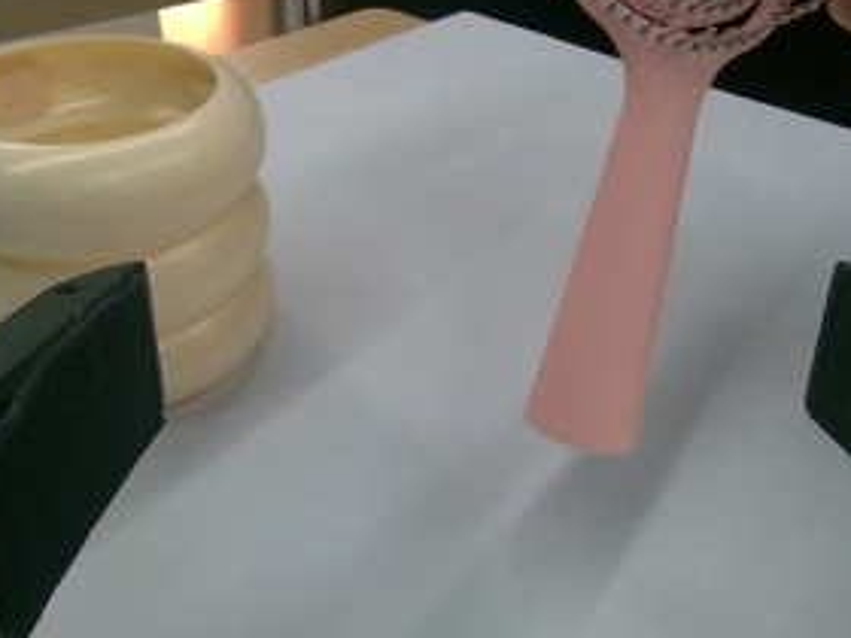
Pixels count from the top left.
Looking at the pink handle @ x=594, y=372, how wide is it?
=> 2 centimetres
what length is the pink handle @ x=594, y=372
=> 10 centimetres
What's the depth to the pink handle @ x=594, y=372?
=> 17 centimetres
